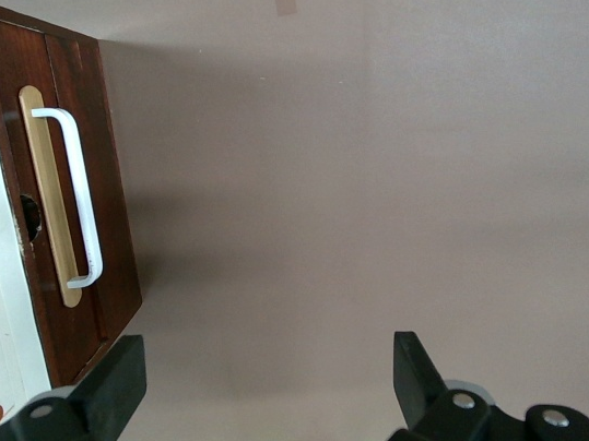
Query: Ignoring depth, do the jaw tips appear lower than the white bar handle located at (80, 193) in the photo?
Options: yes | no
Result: yes
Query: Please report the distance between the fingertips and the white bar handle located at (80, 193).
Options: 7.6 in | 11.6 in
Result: 11.6 in
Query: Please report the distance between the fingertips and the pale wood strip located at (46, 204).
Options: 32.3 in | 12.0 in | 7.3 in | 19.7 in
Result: 12.0 in
